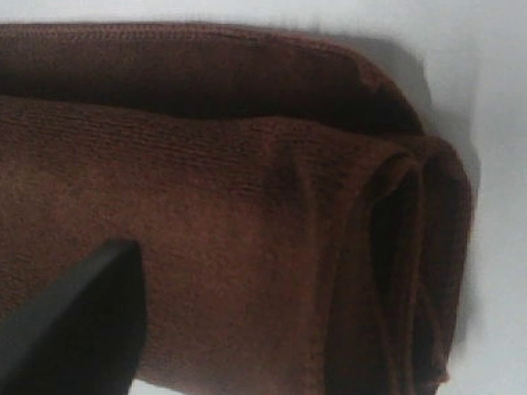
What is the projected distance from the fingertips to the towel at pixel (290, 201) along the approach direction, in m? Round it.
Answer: 0.03 m.
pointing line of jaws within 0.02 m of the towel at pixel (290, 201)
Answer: Yes.
